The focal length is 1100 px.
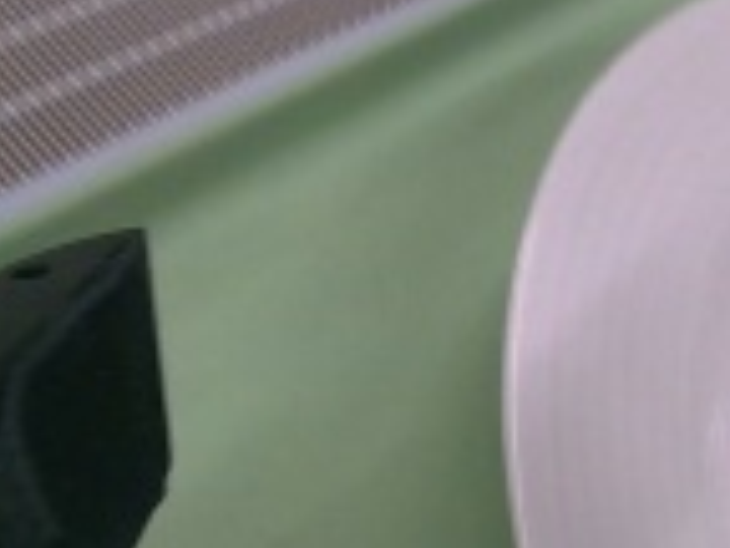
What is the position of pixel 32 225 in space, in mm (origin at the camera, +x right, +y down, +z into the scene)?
(-44, -7, 156)

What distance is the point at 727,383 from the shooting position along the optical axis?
0.535ft

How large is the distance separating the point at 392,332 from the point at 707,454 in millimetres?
51

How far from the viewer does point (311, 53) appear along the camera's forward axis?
0.201m

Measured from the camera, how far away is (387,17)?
0.210 m

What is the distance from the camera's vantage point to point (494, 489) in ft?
0.523

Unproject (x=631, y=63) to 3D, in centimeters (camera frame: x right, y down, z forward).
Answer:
(4.0, -3.2, 16.2)

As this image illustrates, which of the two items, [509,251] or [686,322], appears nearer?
[686,322]

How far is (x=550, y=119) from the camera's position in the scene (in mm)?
201

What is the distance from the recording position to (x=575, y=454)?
0.128 metres

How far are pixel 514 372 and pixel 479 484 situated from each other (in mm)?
36

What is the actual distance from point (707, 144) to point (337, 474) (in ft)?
0.242

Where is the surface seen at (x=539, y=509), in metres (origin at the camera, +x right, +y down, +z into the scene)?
(0.020, 0.026, 0.121)

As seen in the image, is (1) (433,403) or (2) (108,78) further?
(2) (108,78)

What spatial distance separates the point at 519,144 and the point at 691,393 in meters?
0.067

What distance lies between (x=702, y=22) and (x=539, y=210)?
5.3 centimetres

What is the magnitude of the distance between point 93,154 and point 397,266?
0.165ft

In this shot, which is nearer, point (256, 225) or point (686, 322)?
point (686, 322)

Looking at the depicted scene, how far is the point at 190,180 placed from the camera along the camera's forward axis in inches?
6.71

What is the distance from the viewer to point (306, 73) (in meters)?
0.181

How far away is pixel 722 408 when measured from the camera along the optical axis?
157 millimetres
